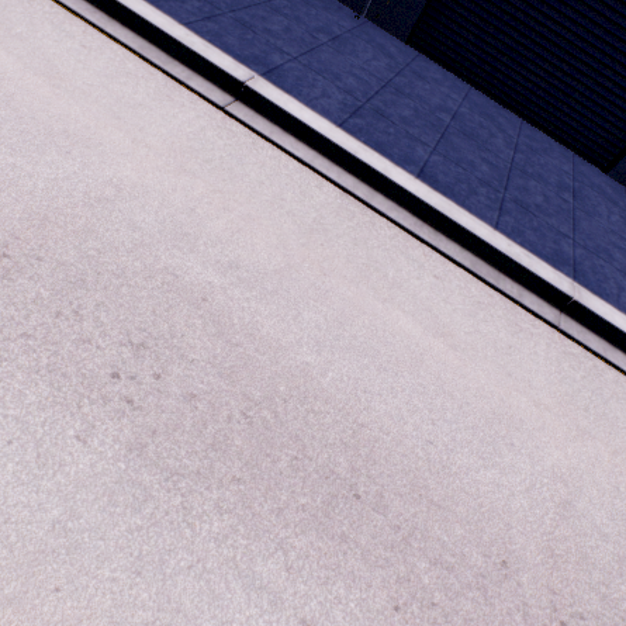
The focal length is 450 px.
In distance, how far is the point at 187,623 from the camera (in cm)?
235

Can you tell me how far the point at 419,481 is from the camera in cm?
358

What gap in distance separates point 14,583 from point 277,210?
3984 millimetres

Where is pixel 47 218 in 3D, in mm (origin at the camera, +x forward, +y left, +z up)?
(3661, 2215, 774)

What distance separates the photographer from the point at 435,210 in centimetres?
594

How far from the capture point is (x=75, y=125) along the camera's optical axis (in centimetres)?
451

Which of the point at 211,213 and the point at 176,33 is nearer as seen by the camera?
the point at 211,213

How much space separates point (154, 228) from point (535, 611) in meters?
4.37

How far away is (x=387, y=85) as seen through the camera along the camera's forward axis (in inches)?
313

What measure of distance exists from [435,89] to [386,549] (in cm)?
829

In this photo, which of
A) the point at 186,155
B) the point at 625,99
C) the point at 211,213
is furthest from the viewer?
the point at 625,99

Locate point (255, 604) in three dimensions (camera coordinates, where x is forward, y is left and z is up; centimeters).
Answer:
(255, 35, -174)

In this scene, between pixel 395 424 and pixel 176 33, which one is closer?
pixel 395 424

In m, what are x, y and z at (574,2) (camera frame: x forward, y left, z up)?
(8.93, -4.71, 5.61)

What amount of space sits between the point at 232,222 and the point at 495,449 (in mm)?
3317

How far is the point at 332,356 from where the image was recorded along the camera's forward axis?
4.02 m

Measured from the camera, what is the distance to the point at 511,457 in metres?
4.16

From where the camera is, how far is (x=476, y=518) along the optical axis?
11.8 feet

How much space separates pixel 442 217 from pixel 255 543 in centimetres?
462

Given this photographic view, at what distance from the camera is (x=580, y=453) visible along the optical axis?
15.1 feet

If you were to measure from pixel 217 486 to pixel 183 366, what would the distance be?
94 centimetres

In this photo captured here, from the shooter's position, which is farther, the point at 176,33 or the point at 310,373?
the point at 176,33

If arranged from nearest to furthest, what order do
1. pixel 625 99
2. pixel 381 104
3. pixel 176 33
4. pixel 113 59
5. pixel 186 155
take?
pixel 186 155, pixel 113 59, pixel 176 33, pixel 381 104, pixel 625 99
